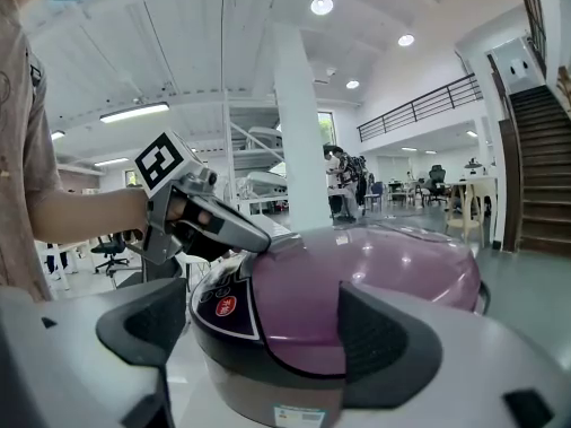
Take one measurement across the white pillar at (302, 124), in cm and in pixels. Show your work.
Real span ≈ 29.6 cm
Opposite edges: (282, 127), (319, 123)
Span in pixels = √((319 − 282)² + (127 − 123)²) = 37 px
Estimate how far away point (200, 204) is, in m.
0.178
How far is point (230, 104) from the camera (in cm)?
138.0
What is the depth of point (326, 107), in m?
7.024
